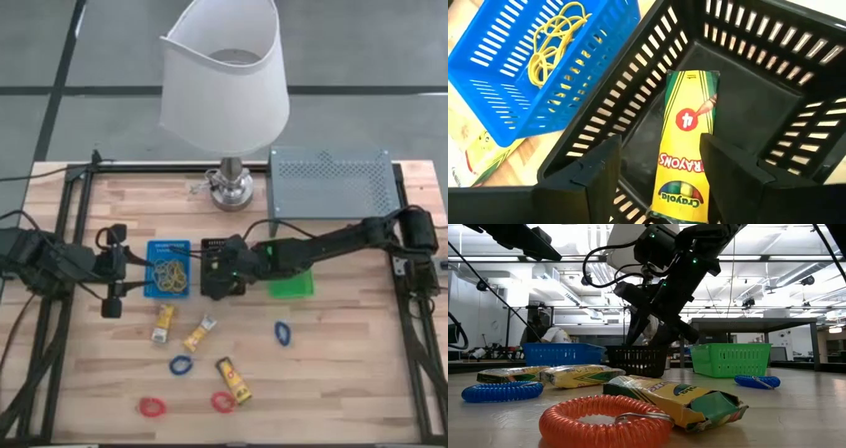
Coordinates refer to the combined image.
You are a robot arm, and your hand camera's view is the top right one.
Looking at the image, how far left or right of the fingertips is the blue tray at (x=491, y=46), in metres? It's 0.153m to the left.
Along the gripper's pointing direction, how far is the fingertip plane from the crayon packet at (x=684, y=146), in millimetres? 17mm.
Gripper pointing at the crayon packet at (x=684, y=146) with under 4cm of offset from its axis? Yes.
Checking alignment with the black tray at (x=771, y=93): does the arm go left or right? That's right.
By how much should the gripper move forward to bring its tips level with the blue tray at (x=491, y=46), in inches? 3.8in more.
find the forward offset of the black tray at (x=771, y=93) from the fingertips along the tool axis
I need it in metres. It's 0.034m.
